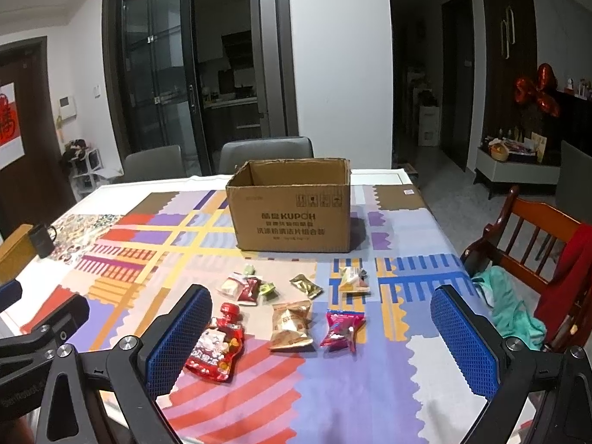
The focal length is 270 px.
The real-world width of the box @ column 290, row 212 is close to 0.23 meters.
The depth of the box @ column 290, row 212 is 0.48 meters.
